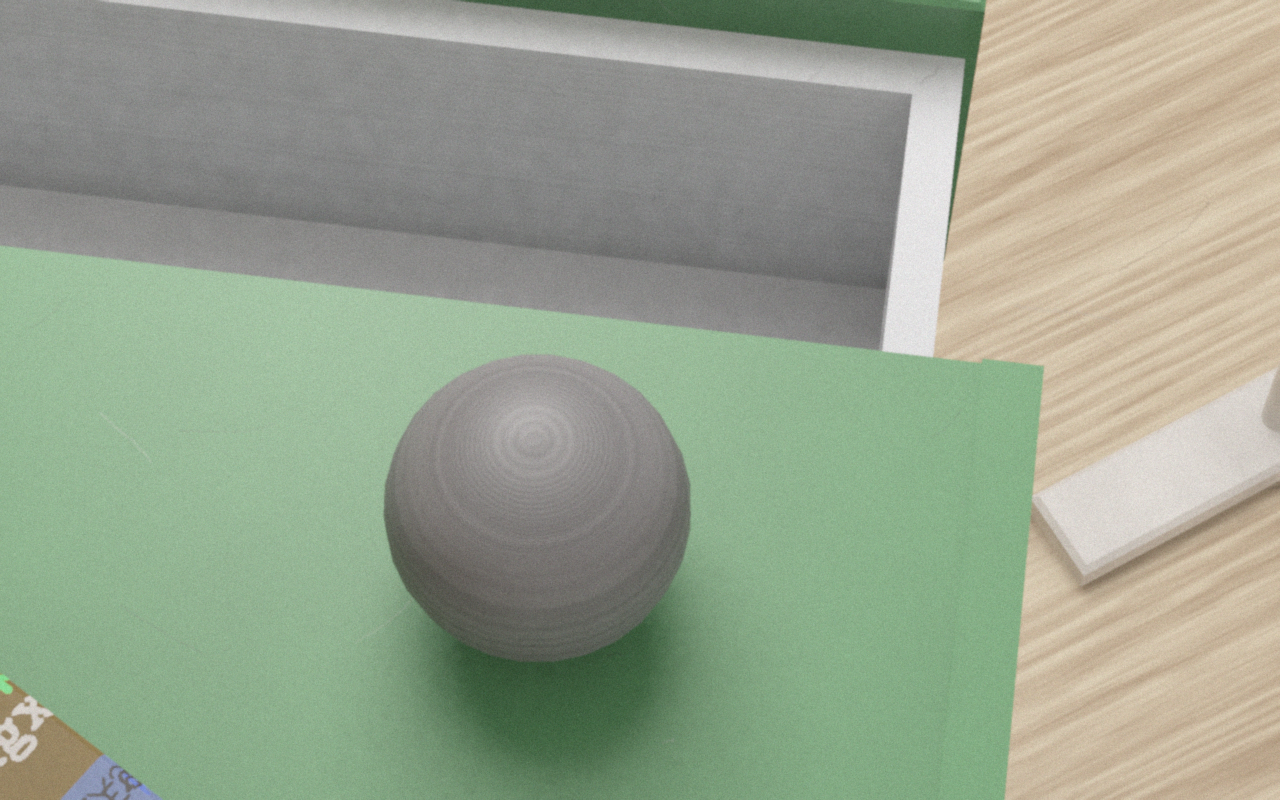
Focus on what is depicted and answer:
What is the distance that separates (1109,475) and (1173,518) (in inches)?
0.92

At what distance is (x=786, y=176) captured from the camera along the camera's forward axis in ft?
1.940

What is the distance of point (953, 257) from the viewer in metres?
1.081

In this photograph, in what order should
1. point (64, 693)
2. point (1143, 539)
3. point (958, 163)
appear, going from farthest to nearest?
point (1143, 539)
point (958, 163)
point (64, 693)

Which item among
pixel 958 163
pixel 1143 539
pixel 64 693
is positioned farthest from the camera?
pixel 1143 539

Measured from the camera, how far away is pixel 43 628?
490 mm

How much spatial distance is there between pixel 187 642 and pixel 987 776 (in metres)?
0.115

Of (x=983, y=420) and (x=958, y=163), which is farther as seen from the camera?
(x=958, y=163)

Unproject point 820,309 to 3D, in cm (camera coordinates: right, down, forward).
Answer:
(3.3, -1.6, 62.0)

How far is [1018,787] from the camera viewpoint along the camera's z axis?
1000 mm

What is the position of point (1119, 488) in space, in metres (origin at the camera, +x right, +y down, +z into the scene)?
(0.145, 0.027, 1.031)

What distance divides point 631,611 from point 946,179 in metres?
0.122

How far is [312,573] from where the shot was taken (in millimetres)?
494

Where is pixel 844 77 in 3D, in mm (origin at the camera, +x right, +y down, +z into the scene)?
(34, -53, 564)

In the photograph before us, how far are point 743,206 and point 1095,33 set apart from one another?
54.1cm

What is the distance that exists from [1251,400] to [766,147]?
0.492 meters

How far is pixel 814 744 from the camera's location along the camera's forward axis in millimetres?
482

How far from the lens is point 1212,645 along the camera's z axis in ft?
3.349

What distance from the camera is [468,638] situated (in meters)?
0.468

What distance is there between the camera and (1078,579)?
3.366ft

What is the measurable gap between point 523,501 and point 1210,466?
611 millimetres
